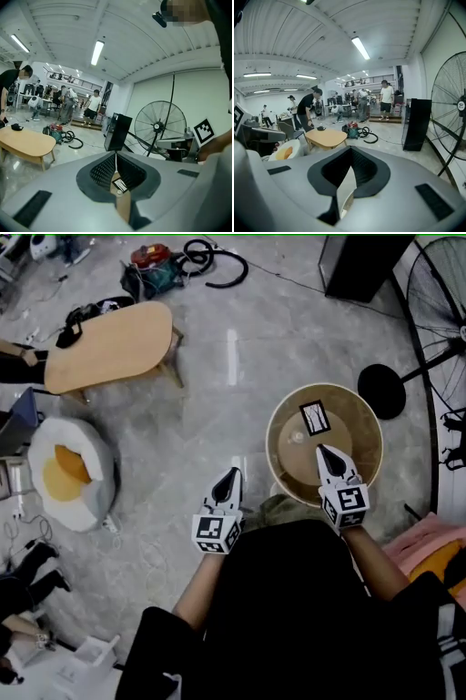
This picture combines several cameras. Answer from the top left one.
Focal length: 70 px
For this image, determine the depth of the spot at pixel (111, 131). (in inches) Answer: About 69 inches.
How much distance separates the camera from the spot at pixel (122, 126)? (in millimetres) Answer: Maybe 1685 millimetres.
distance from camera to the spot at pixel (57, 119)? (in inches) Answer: 105 inches.
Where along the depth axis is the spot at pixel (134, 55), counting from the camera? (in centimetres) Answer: That's 168 centimetres.
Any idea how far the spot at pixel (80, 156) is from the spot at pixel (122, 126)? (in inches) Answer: Best guess: 47 inches.
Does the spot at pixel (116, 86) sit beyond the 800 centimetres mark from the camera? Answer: no
